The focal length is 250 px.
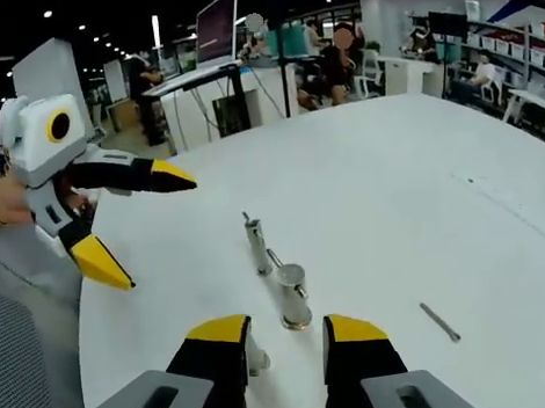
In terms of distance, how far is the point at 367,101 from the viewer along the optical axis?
0.744m

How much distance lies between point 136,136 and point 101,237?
4.359 metres

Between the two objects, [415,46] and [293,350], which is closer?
[293,350]

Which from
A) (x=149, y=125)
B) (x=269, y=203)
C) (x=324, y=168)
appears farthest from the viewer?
(x=149, y=125)

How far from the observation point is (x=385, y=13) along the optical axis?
3.503 meters

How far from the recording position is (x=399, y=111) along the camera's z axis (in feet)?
2.060

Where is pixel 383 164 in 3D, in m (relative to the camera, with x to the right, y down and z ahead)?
(0.189, -0.069, 0.387)

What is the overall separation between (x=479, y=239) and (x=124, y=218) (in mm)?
527

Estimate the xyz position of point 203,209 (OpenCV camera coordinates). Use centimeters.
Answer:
(-10.1, 0.7, 35.1)

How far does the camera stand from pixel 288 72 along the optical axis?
6.323ft

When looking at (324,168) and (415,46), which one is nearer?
(324,168)

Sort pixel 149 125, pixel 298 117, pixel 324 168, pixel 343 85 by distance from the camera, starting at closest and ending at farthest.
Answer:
pixel 324 168
pixel 298 117
pixel 343 85
pixel 149 125

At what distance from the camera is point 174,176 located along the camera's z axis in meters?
0.221

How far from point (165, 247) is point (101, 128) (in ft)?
14.696

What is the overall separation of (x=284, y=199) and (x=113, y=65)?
5465 millimetres

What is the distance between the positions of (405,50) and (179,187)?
514.3 centimetres

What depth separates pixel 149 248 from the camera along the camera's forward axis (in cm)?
29.6

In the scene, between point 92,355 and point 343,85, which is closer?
point 92,355

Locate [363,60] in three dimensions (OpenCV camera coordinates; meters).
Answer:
(1.049, -1.665, 2.359)

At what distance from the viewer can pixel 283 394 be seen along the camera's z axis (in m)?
0.141

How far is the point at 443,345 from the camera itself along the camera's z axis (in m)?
0.141

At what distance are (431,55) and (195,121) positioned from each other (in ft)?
13.002

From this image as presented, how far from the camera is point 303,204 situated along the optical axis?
0.328m
